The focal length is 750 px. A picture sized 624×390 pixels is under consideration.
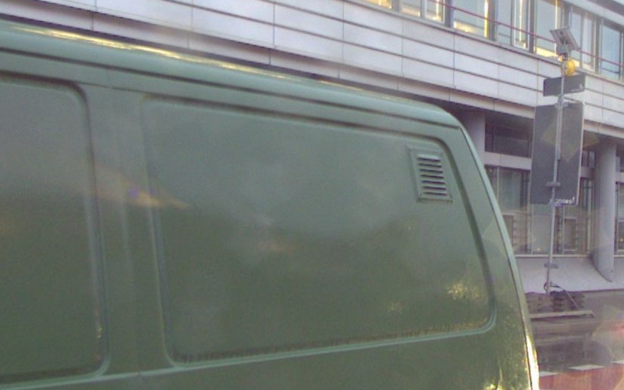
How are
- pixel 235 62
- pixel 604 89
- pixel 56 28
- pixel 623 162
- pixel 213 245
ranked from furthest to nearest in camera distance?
pixel 623 162 → pixel 604 89 → pixel 235 62 → pixel 56 28 → pixel 213 245

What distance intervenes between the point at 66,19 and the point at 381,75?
75 centimetres

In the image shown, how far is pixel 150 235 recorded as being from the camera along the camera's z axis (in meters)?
1.48

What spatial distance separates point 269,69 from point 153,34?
256mm

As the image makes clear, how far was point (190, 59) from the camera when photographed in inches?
63.4

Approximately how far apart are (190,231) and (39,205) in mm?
266

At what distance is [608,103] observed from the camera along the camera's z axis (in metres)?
19.4

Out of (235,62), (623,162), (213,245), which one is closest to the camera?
(213,245)

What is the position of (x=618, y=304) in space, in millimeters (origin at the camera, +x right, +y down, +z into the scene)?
(7382, 2525, 17217)

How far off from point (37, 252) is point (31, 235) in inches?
1.1

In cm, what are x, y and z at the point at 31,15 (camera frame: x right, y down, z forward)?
(-53, -32, 151)

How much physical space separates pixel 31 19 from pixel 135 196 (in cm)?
41

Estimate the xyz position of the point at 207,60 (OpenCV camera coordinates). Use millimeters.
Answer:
(-217, -271, 1634)

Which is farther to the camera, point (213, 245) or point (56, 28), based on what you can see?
point (56, 28)

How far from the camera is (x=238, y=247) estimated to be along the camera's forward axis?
141cm

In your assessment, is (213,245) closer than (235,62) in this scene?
Yes

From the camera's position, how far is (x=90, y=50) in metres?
1.49

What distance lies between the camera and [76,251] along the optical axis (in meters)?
1.26

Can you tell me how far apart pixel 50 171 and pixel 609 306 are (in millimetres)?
17270

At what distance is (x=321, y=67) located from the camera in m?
1.85

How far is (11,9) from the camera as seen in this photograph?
58.8 inches

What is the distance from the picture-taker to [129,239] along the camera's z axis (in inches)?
51.1
